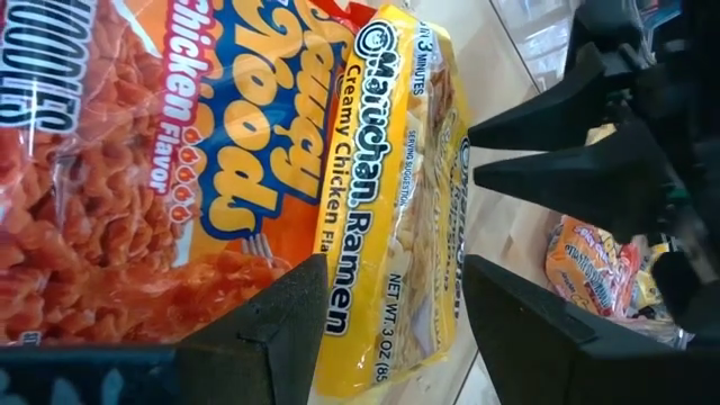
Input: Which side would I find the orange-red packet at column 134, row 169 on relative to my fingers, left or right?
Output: Left
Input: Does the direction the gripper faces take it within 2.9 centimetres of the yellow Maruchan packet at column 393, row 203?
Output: Yes
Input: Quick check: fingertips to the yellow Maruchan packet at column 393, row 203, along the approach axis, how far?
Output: 0.5 inches
